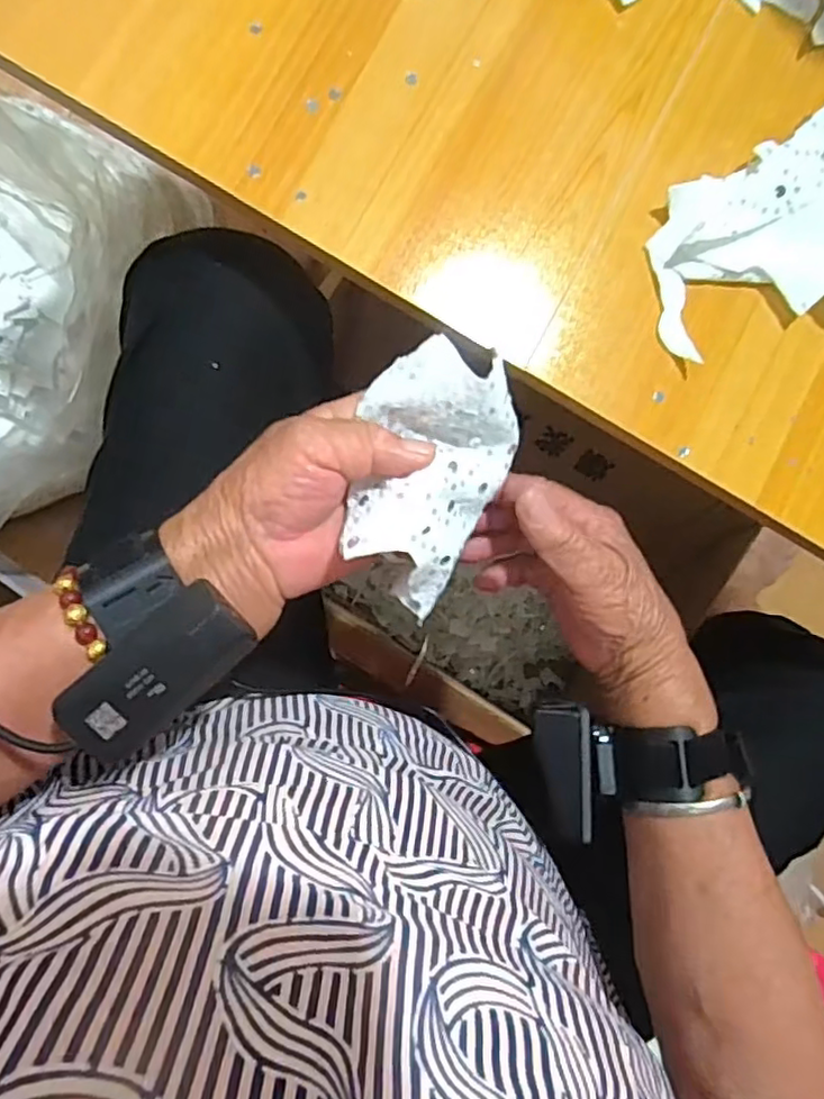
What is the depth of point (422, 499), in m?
0.29
